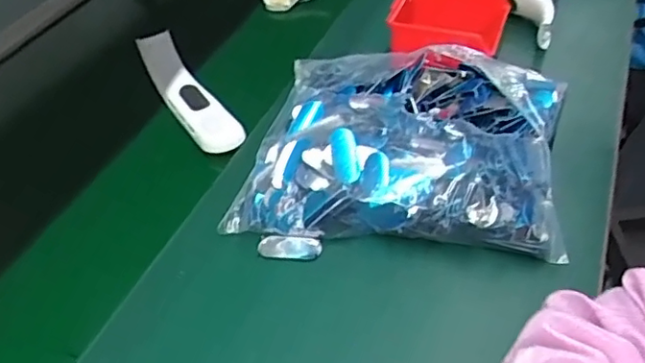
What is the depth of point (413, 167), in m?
0.592
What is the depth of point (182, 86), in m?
0.698
